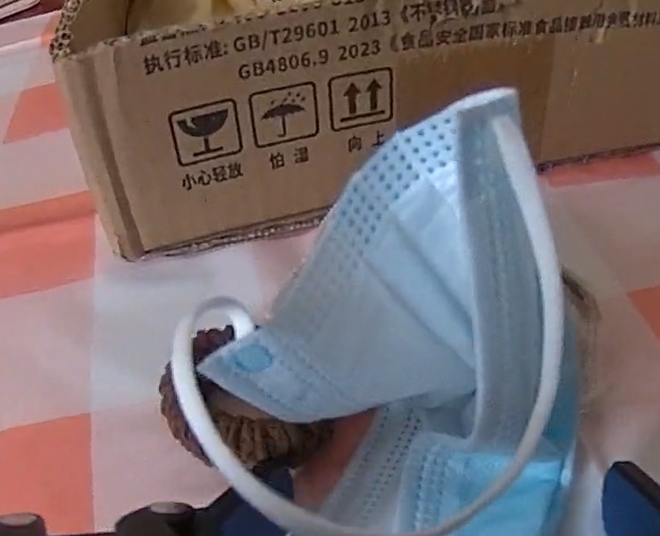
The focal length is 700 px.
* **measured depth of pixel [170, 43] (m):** 0.181
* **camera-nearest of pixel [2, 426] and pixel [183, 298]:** pixel [2, 426]
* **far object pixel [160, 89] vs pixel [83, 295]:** pixel [83, 295]
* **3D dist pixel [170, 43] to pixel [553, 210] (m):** 0.142
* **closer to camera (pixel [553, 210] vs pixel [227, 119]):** pixel [227, 119]
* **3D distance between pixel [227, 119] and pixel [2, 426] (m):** 0.112
